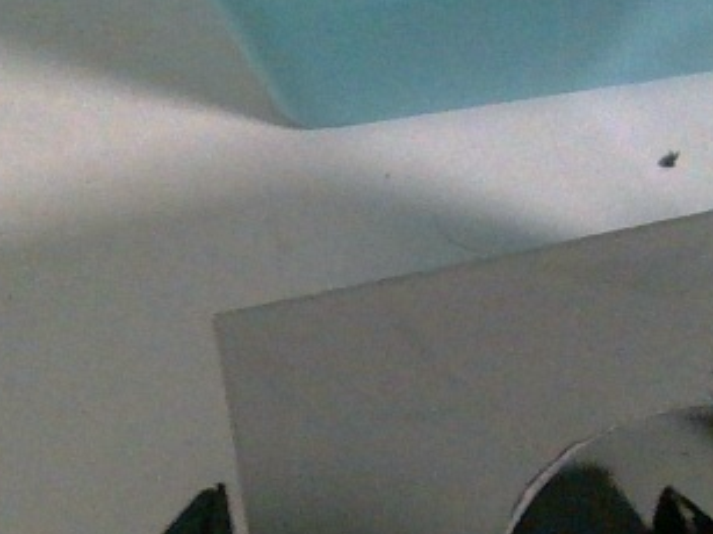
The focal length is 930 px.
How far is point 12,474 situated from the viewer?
176 millimetres

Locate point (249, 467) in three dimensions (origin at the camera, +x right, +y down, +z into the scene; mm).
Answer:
(-11, 20, 94)

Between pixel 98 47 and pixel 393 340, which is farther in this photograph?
pixel 98 47

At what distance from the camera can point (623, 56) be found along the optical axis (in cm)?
16.7

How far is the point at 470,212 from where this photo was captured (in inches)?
7.15

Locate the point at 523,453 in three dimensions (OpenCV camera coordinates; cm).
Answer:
(1.6, 1.8, 9.1)

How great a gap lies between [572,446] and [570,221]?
0.094m

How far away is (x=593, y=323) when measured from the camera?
0.308ft

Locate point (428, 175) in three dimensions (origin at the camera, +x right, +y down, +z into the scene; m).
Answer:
(0.014, -0.018, 0.184)

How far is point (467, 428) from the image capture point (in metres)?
0.092

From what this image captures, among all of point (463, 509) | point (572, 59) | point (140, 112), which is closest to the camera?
point (463, 509)

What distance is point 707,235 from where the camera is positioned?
0.096 m

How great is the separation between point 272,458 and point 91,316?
99 millimetres

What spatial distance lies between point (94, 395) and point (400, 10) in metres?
0.095

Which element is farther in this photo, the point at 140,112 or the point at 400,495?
the point at 140,112

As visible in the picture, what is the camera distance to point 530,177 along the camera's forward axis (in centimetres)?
18.2

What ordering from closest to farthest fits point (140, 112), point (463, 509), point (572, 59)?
point (463, 509), point (572, 59), point (140, 112)

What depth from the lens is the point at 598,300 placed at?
0.310ft

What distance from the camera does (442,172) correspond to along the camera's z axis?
18.4 cm

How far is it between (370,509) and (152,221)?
109 millimetres

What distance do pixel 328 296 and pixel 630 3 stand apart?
0.078m

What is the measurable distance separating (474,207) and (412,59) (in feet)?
0.125

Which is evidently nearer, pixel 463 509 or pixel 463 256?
pixel 463 509
